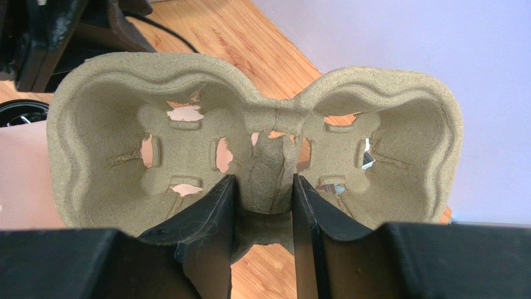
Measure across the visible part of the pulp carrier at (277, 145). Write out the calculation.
Physical span: about 20.4 cm
Endpoints: (48, 143), (460, 148)
Span in pixels = sqrt((460 - 48)^2 + (148 - 143)^2) = 412 px
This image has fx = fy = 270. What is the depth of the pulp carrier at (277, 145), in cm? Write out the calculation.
Distance = focal length * physical span / span in pixels = 270 * 20.4 / 412 = 13.4 cm
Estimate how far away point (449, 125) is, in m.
0.14
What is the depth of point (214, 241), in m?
0.09
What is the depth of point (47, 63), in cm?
12.1
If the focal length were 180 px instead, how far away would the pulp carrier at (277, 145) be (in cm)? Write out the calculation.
Distance = focal length * physical span / span in pixels = 180 * 20.4 / 412 = 8.9 cm
